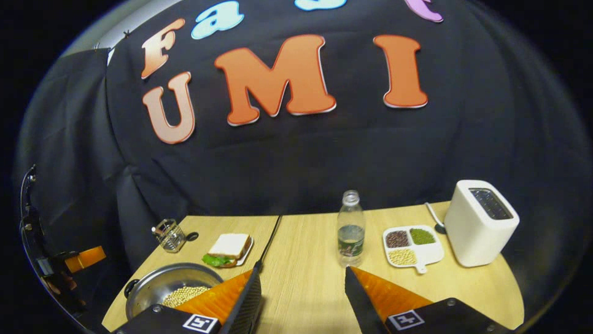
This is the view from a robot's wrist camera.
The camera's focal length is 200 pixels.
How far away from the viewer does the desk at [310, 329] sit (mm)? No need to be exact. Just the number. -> 199
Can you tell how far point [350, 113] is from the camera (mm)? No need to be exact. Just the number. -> 475
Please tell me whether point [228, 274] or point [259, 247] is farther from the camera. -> point [259, 247]
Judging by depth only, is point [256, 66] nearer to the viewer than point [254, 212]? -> Yes
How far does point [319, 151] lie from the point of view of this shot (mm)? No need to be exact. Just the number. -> 535
